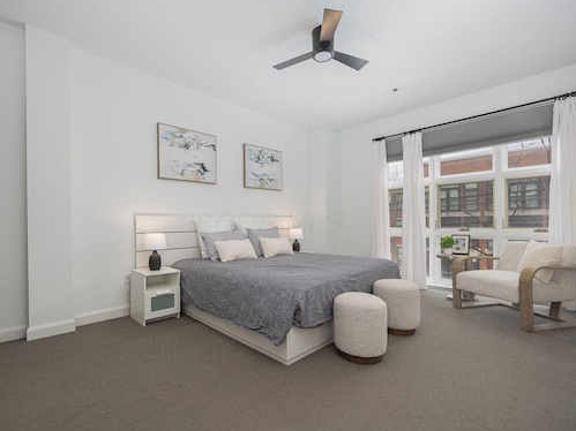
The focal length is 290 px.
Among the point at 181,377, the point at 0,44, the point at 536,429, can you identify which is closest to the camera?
the point at 536,429

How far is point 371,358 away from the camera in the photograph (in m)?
2.23

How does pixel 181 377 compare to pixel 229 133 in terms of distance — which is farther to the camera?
pixel 229 133

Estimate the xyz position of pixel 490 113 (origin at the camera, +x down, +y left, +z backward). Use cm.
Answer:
(-138, -271, -418)

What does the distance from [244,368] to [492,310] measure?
3.12 meters

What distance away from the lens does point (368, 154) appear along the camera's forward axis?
5.51m

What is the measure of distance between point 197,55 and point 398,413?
3635mm

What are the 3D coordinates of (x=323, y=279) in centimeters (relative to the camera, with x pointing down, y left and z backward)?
(55, -30, -250)

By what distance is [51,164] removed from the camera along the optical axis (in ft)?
8.67

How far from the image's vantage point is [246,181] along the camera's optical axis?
4.65 metres

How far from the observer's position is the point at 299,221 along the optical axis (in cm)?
564

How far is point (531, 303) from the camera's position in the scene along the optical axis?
2938mm

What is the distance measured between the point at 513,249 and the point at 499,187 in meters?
1.03

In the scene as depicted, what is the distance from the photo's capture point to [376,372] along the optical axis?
212cm

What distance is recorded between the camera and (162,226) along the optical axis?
3598 mm

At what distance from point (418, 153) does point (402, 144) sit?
0.37 m

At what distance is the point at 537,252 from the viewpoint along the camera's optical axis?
316 cm

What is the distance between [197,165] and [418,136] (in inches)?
136

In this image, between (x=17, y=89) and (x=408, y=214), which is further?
(x=408, y=214)

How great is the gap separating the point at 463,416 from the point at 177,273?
9.12 ft

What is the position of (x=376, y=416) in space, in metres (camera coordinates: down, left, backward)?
(1.13, -0.49, -1.64)

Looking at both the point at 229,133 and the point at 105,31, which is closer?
the point at 105,31

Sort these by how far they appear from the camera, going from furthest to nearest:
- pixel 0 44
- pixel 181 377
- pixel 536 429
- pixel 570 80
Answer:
pixel 570 80
pixel 0 44
pixel 181 377
pixel 536 429
